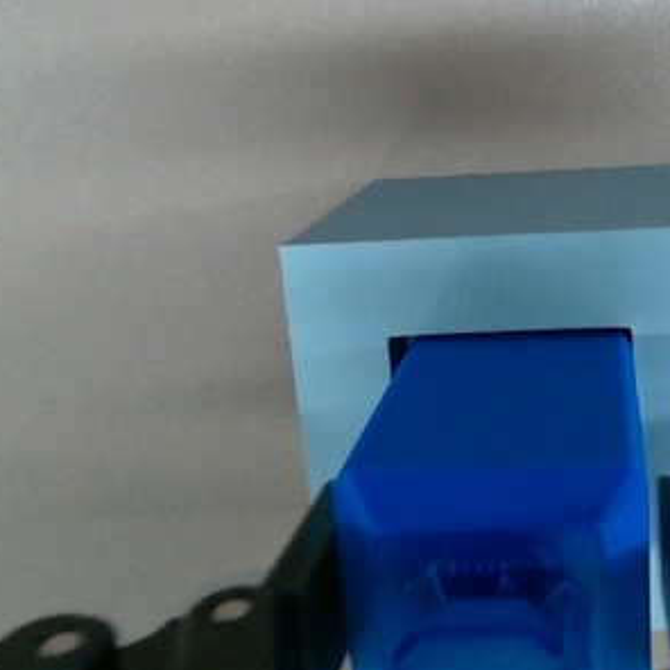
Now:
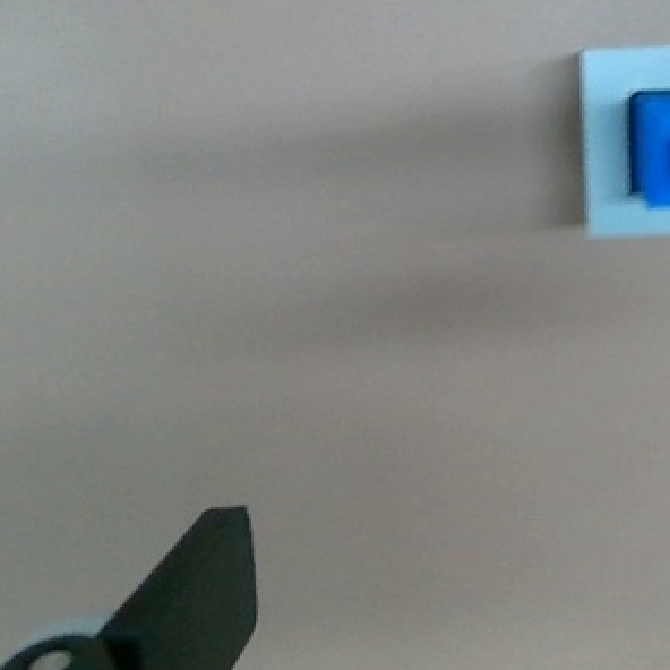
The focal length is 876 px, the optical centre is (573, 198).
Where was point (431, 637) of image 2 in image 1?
out of view
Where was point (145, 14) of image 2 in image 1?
out of view
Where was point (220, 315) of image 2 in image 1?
out of view
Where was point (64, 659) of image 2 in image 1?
on the gripper
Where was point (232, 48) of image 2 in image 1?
out of view
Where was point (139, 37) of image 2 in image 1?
out of view
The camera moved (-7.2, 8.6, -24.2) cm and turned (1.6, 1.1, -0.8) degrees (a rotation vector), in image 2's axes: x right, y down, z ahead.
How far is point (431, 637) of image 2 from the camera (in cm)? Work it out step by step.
Match in image 1: out of view, so can't triangulate
Depth ~ 54.8 cm
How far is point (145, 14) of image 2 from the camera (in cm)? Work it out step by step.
Match in image 1: out of view, so can't triangulate
Depth ~ 49.1 cm
